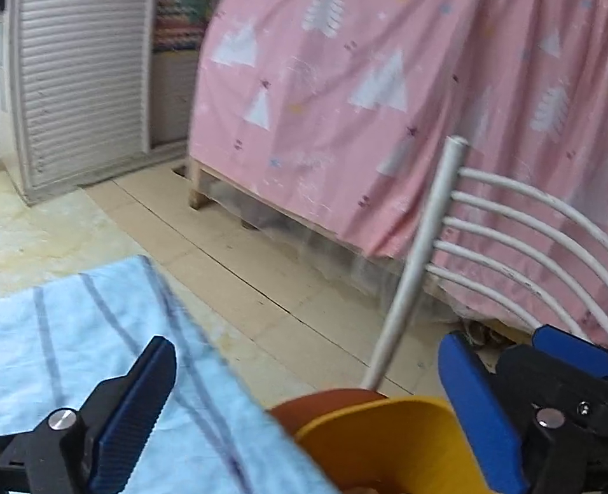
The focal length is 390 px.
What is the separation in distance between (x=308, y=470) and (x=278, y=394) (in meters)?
0.94

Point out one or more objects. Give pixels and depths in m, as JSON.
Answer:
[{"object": "yellow bin", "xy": [403, 447], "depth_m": 0.414}, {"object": "pink curtain", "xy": [462, 58], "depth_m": 0.988}]

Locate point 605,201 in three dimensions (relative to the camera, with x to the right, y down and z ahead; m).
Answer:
(0.881, -0.128, 0.886)

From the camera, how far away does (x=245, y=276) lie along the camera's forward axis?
4.843 feet

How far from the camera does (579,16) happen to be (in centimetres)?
75.3

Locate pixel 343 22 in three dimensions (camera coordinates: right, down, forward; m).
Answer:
(0.132, -0.754, 1.156)

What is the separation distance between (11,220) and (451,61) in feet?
6.39

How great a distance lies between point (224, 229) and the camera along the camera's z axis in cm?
171.2

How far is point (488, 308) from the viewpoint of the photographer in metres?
1.04

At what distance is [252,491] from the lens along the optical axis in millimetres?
175

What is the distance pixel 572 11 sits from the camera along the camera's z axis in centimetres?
76.1

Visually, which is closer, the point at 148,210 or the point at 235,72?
the point at 235,72

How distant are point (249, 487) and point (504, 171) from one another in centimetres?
115.6

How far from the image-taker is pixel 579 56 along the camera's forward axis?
31.50 inches

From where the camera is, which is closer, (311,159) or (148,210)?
(311,159)

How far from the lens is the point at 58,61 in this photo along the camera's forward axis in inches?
54.26

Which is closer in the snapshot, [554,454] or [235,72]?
[554,454]

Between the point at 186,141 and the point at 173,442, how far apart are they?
90.73 inches
